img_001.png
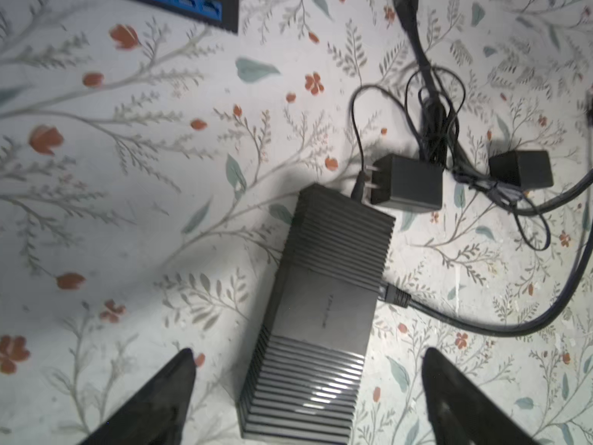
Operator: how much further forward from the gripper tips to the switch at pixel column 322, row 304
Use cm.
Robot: 6
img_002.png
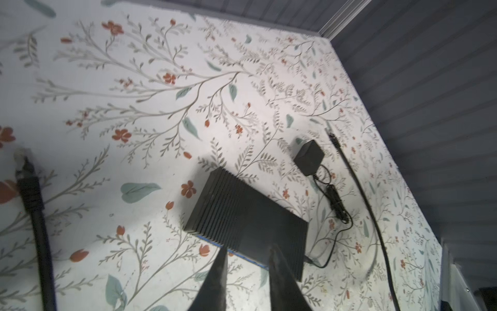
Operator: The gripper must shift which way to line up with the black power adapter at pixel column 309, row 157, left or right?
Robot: right
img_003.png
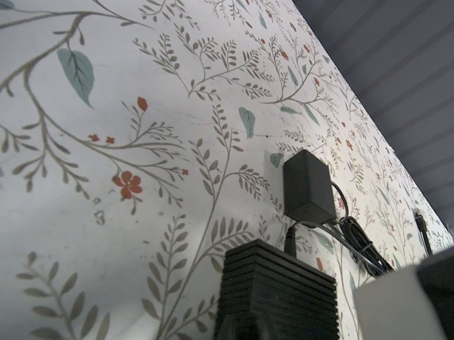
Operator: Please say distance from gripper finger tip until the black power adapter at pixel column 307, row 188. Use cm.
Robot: 10
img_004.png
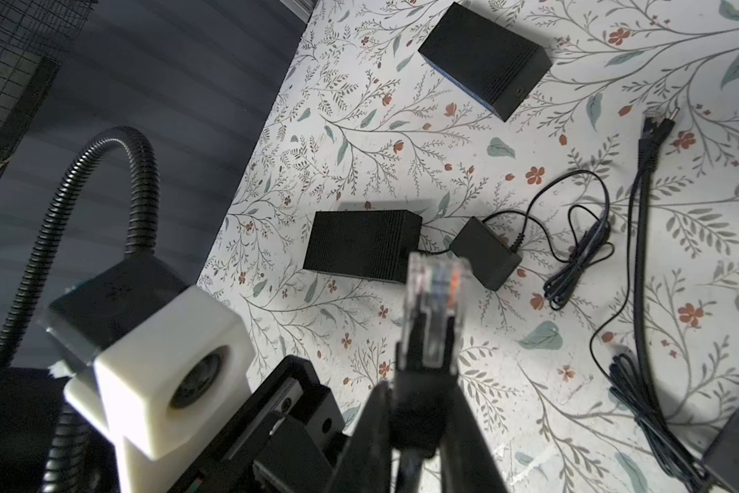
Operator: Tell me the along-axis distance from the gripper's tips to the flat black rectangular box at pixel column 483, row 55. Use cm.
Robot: 32
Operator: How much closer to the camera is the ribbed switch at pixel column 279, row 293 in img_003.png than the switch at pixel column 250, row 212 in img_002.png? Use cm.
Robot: 8
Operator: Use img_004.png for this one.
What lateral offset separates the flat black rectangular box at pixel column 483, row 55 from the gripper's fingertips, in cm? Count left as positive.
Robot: -7
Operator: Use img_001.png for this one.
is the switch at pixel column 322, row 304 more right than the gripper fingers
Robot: Yep.
